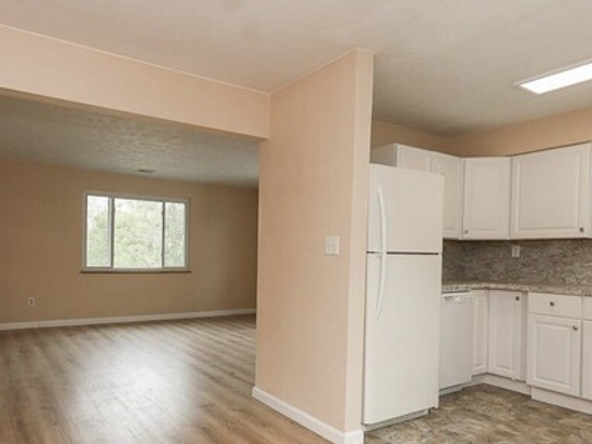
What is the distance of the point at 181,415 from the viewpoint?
2963 millimetres

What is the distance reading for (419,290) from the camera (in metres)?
3.10

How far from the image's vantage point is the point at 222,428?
2.77m

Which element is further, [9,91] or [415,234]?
[415,234]

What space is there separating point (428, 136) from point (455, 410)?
267 centimetres

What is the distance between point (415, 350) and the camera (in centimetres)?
307

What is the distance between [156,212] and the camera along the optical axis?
23.8 ft

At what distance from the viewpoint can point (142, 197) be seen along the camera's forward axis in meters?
7.06

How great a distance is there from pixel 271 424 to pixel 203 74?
8.16 feet

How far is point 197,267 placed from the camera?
7.64 metres

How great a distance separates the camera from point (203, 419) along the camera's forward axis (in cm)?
291

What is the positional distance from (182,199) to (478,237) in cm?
499

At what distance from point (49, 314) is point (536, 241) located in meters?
6.37

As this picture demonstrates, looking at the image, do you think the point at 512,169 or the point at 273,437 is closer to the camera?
the point at 273,437

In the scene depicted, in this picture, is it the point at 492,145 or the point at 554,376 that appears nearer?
the point at 554,376

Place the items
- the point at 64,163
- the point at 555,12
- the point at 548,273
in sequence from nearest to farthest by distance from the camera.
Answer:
the point at 555,12
the point at 548,273
the point at 64,163

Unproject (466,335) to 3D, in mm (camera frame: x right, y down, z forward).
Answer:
(1478, 998, 3844)

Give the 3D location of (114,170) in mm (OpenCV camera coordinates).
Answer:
(-2866, -797, 6586)

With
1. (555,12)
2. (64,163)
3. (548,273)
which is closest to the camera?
(555,12)

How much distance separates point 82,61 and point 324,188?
5.63 ft

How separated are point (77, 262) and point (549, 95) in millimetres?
6267

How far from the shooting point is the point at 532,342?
12.1 feet

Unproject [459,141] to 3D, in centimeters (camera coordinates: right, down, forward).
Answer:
(168, -83, 469)
